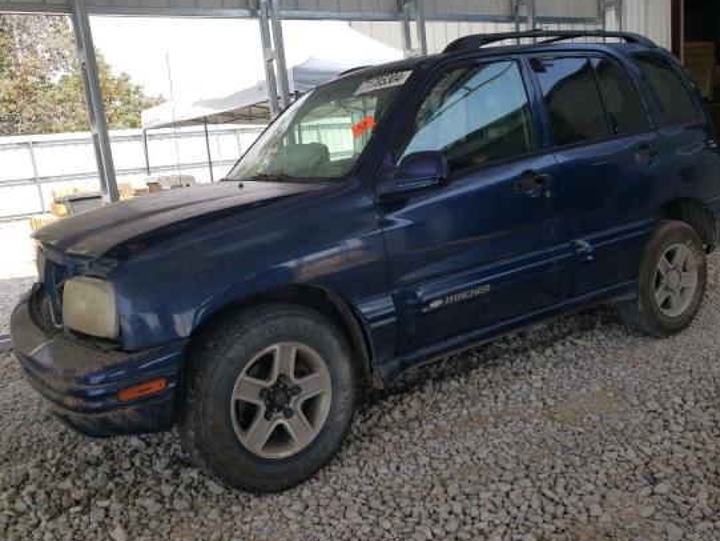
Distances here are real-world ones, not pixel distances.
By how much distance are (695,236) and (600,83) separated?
1196 mm

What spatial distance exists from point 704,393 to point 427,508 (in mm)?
1702

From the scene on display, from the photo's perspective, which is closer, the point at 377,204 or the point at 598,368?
the point at 377,204

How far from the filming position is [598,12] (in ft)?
27.8

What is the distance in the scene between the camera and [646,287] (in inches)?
152

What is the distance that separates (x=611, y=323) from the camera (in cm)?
439

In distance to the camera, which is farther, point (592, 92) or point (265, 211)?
point (592, 92)

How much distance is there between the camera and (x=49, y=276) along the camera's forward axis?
2.86 meters

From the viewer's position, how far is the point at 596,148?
3525 millimetres

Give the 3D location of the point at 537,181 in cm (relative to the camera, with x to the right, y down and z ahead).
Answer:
(91, -46, 325)

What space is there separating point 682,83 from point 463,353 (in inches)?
89.2

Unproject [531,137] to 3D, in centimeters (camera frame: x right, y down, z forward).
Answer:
(91, -70, 333)

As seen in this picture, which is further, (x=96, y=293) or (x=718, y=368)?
(x=718, y=368)

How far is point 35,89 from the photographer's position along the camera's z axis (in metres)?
23.8

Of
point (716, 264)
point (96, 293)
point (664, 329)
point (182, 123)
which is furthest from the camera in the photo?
point (182, 123)

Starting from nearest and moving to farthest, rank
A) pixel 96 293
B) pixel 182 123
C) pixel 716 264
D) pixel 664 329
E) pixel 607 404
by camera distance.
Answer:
1. pixel 96 293
2. pixel 607 404
3. pixel 664 329
4. pixel 716 264
5. pixel 182 123

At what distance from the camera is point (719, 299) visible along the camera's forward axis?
188 inches

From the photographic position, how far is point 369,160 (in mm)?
2879

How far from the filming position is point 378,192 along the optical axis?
2804mm

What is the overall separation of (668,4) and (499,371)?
7.75m

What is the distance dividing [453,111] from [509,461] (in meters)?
1.66

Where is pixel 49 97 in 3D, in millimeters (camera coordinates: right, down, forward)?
(-11797, -6560, 24053)

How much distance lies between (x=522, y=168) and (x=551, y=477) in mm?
1497
